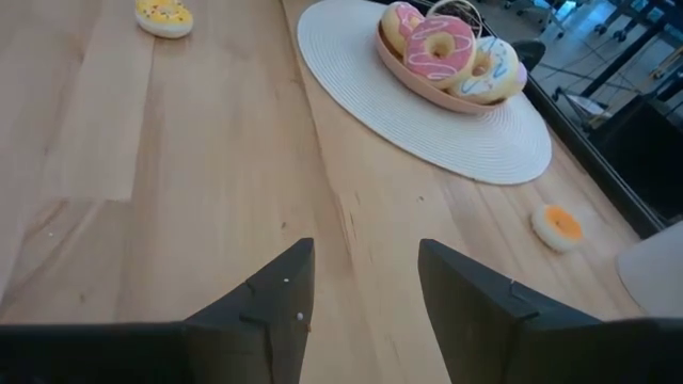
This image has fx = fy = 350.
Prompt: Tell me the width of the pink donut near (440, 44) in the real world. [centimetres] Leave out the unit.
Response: 7.6

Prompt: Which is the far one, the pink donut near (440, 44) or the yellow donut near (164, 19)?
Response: pink donut

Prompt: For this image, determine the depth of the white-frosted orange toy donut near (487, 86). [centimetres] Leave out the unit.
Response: 39.7

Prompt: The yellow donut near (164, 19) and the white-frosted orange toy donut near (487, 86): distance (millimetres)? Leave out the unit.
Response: 339

